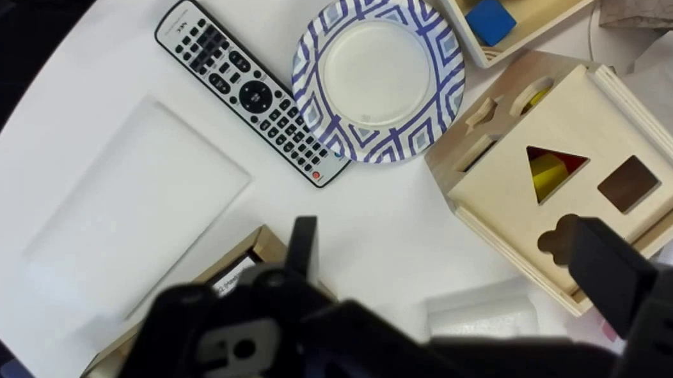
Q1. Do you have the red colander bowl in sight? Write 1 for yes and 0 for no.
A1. 0

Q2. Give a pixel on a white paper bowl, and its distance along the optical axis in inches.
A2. (378,71), 17 inches

